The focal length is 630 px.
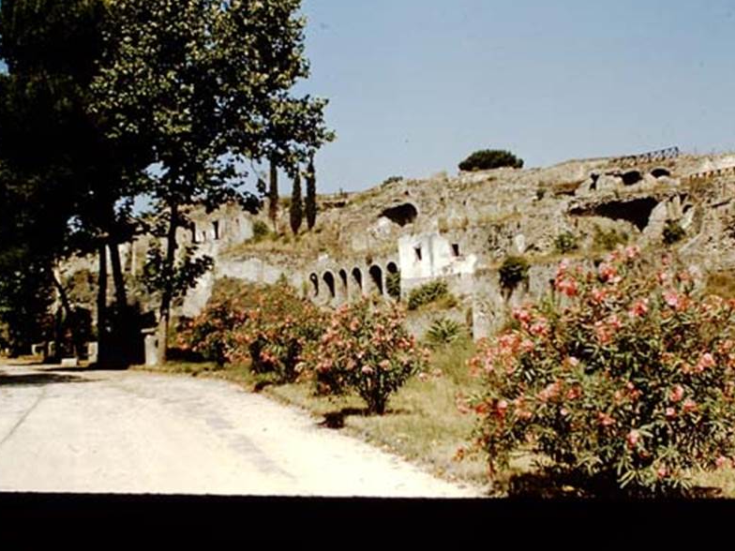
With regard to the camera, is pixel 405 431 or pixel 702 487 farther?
pixel 405 431

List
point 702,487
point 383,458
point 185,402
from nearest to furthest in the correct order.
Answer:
1. point 702,487
2. point 383,458
3. point 185,402

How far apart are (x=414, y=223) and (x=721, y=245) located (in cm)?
1833

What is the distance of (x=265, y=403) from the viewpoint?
9558 millimetres

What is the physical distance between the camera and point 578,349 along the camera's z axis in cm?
418

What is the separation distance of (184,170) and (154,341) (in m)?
4.86

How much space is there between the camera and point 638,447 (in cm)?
387

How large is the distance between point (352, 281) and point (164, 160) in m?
19.5

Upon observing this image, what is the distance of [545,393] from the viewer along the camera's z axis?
4.00 m

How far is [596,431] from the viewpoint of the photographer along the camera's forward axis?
403 cm

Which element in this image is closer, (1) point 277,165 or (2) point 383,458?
(2) point 383,458

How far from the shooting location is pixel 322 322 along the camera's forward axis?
10.5 meters

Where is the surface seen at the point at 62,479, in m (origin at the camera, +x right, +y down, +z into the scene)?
(-2.23, 1.49, 4.54)

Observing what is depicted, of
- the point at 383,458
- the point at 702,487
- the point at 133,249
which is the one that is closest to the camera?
the point at 702,487

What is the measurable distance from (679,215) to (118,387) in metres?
25.0

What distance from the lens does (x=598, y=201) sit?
29.1 m

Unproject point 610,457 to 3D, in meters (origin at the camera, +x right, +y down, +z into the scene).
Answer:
(1.56, 1.17, 4.02)

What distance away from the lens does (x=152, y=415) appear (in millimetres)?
7664

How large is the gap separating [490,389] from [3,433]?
434cm

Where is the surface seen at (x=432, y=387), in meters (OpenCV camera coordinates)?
(1.13, 1.95, 10.92)

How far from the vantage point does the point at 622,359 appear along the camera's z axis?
13.1ft

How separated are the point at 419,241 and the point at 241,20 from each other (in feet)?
50.3

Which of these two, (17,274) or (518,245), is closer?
(17,274)
